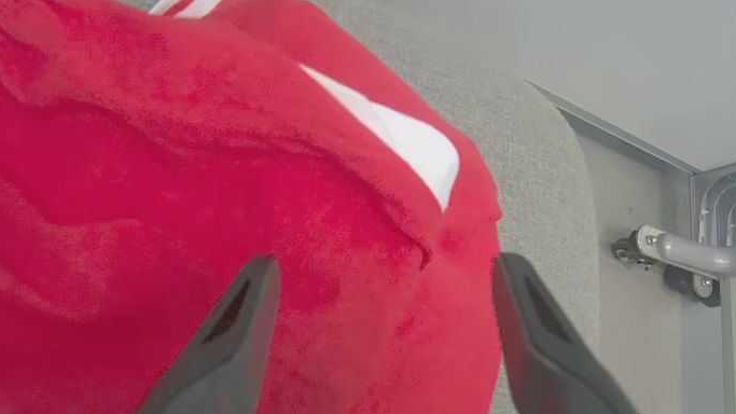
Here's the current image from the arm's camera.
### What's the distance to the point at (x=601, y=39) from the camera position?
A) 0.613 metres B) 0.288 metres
A

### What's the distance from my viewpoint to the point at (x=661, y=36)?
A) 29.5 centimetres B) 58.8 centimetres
B

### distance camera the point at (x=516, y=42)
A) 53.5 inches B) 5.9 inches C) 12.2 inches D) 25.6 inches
D

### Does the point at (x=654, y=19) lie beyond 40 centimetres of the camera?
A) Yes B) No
A

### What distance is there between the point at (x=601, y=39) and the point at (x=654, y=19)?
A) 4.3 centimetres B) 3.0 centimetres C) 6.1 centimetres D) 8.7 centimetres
C

